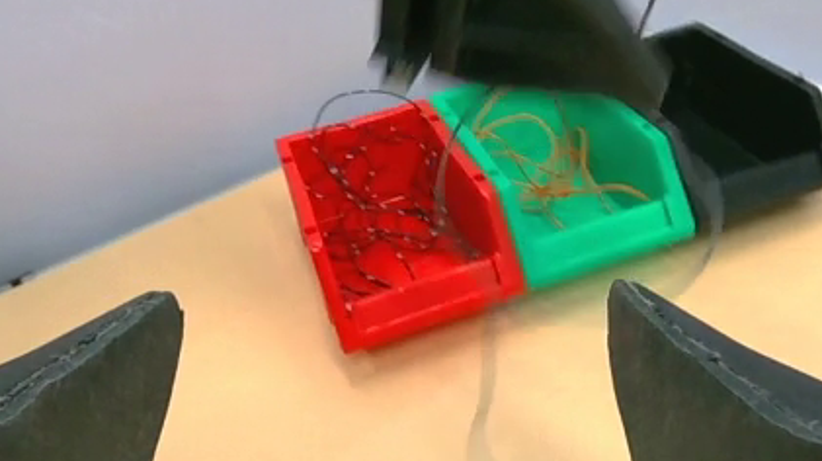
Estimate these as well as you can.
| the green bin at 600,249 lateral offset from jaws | 0.12 m to the right |
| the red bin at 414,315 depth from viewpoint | 0.47 m |
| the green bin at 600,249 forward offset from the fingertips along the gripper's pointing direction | 0.21 m |
